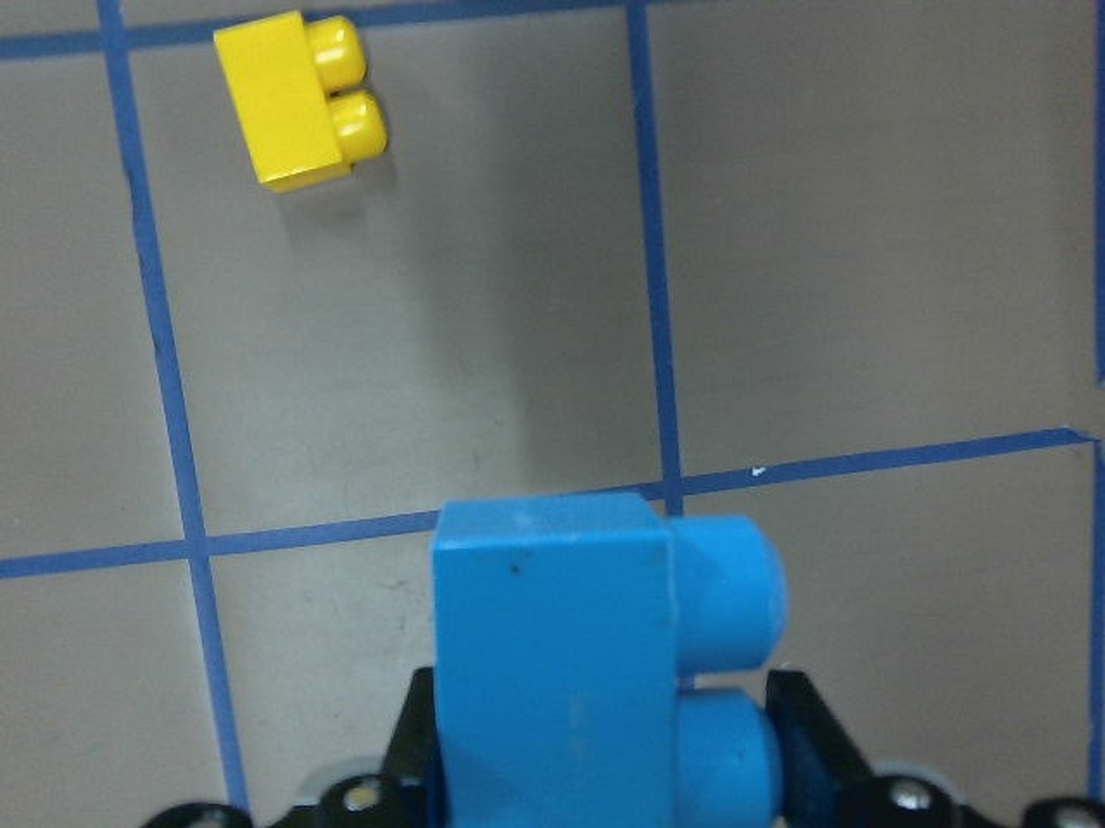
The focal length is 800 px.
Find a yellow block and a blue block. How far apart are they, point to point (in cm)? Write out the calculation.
Yellow block: at (296, 102), depth ≈ 34.8 cm
Blue block: at (561, 663), depth ≈ 12.1 cm
Difference in the image plane ≈ 20.8 cm
Depth difference = 34.8 - 12.1 = 22.7 cm
Straight-line distance = sqrt(difference in the image plane^2 + depth difference^2) = sqrt(20.8^2 + 22.7^2) = 30.8 cm
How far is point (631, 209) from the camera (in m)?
0.395
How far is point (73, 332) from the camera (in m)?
0.378
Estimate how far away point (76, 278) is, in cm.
37.5
